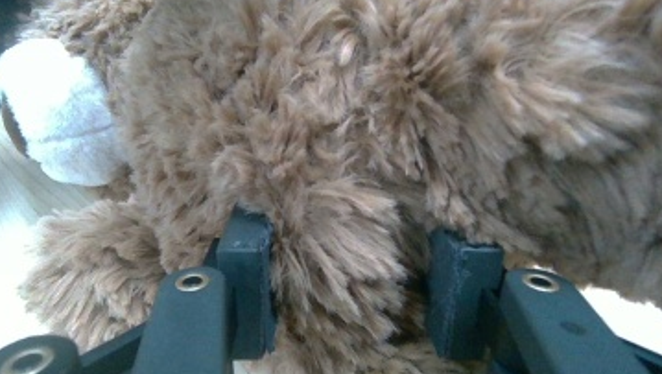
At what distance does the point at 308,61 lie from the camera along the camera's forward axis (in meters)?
0.08

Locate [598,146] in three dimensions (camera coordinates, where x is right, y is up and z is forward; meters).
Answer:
(0.045, 0.007, 0.070)

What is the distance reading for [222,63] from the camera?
88 mm

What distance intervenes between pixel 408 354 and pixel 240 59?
7.3 centimetres

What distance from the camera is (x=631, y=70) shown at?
6.8 cm

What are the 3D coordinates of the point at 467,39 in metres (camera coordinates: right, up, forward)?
(0.025, 0.027, 0.075)

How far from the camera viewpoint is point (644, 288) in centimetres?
7.6

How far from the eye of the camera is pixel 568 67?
2.79 inches

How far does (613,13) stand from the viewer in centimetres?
6.9

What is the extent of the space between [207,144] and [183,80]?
0.02 m

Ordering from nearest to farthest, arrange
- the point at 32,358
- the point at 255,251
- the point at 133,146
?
the point at 32,358
the point at 255,251
the point at 133,146

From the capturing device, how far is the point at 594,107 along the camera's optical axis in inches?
2.72

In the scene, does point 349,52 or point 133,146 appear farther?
point 133,146

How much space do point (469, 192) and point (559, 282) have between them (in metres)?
0.02

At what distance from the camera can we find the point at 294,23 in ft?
0.27

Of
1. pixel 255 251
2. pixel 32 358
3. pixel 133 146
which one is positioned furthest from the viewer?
pixel 133 146

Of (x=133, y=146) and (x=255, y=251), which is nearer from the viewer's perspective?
(x=255, y=251)

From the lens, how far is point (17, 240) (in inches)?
8.03

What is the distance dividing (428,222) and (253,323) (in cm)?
4.1

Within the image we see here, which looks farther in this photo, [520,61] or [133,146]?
[133,146]

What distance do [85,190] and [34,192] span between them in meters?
0.04

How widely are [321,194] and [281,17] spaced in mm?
38

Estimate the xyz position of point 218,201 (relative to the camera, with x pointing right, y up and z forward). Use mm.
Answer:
(-26, -3, 91)
